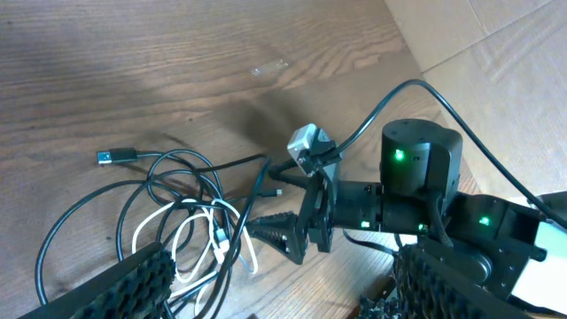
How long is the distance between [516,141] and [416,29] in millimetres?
385

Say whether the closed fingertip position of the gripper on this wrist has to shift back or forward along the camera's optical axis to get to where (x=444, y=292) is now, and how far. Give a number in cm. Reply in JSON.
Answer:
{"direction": "back", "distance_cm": 2.6}

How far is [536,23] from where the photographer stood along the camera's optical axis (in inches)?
24.05

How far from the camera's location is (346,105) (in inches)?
23.11

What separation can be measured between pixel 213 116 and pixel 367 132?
33.0 centimetres

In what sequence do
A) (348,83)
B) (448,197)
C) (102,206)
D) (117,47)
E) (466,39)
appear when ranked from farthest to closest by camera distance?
(466,39) > (348,83) > (117,47) > (102,206) > (448,197)

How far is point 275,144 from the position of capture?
460mm

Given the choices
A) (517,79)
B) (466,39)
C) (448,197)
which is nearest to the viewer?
(448,197)

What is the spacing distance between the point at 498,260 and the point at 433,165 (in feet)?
0.30

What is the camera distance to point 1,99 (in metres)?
0.29

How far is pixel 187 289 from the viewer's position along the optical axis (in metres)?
0.33

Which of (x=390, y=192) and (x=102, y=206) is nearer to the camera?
(x=390, y=192)

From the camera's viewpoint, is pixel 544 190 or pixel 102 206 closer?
pixel 102 206

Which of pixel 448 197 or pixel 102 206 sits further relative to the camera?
pixel 102 206

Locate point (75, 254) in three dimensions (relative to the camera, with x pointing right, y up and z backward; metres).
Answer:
(-0.211, -0.095, -0.286)

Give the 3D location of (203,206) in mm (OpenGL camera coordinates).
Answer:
(-104, -59, -364)

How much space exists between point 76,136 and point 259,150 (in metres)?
0.23

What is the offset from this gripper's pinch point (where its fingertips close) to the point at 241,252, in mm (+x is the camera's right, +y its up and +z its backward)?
(-58, -90, -286)

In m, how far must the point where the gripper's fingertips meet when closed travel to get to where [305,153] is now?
0.20

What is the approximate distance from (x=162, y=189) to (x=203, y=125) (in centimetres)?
10.4

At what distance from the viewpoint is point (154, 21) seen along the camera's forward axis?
404 millimetres

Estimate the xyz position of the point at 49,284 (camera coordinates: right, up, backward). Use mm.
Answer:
(-224, -118, -270)

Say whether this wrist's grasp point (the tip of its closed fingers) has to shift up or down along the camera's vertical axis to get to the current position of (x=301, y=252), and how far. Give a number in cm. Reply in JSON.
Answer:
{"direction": "down", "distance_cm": 6.5}

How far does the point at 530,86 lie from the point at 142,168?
817 millimetres

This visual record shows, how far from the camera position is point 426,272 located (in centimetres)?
7.8

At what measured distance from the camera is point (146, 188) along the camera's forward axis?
0.34m

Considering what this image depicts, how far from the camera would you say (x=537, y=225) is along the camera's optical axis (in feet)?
0.79
